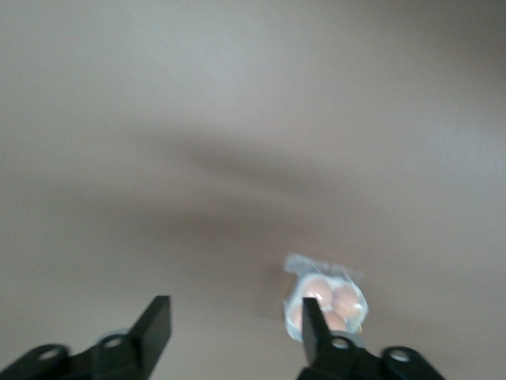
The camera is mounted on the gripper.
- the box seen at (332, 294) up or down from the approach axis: down
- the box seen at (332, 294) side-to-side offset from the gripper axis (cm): 12 to the right
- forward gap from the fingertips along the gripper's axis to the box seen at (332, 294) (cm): 28
